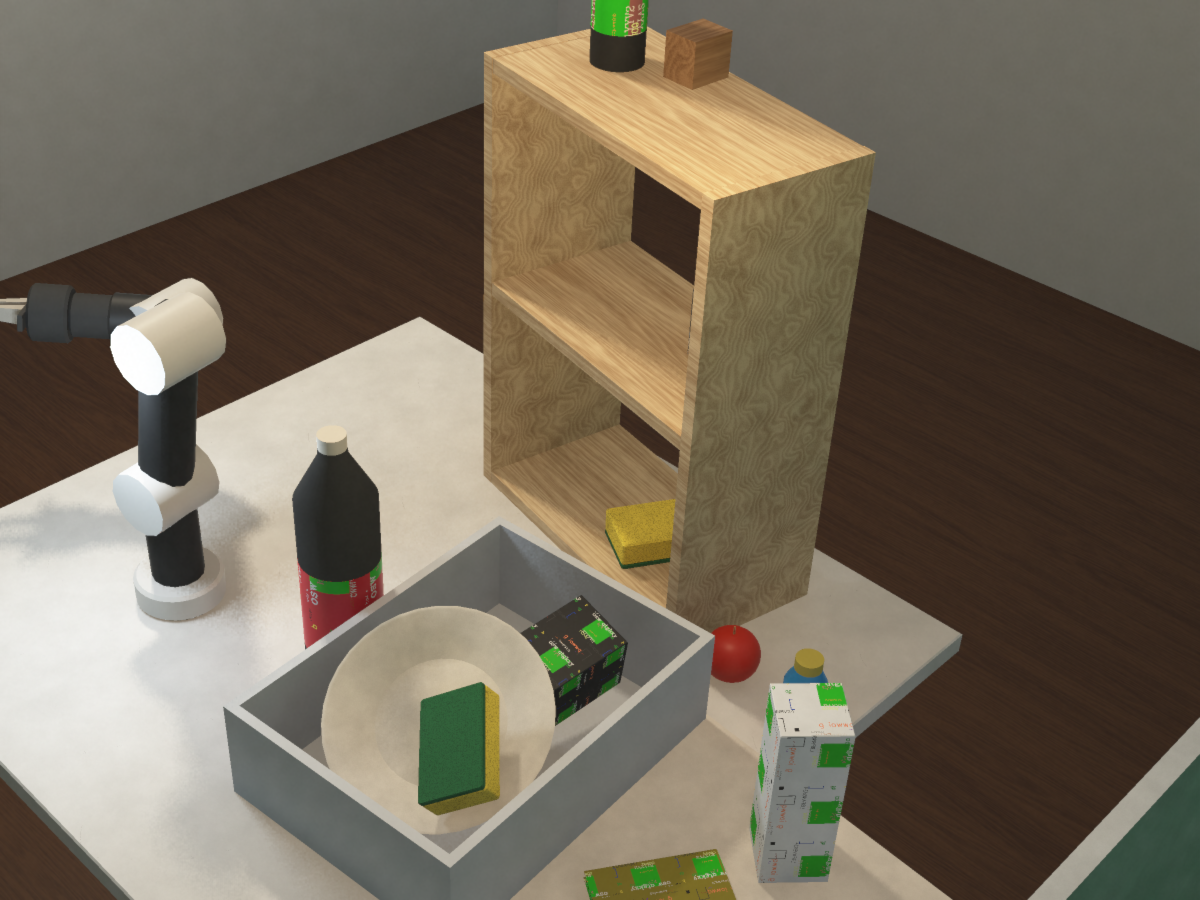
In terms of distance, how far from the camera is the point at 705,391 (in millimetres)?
1614

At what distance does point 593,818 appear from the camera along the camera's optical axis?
63.46 inches

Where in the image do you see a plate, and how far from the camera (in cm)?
(417, 672), 161.1 cm

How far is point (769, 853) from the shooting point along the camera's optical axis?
5.043 feet

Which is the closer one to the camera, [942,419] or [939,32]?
[942,419]

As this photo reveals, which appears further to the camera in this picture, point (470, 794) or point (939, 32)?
point (939, 32)

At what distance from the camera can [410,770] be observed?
1567mm

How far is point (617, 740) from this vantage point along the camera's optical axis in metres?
1.583

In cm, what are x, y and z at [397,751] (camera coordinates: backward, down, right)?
(-157.6, 29.5, -19.8)

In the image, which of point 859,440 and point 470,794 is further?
point 859,440

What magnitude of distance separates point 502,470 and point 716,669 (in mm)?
446

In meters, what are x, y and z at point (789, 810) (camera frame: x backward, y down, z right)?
(-1.503, 0.336, 0.177)

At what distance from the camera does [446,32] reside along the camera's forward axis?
4498mm

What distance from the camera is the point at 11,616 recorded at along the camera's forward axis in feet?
5.988

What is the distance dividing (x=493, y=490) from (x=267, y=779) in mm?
587

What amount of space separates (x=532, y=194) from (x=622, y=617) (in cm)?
50.3

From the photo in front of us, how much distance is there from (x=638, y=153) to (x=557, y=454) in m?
0.615

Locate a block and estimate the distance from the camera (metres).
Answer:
(697, 53), 1.665 metres

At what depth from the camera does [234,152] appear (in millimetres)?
4135
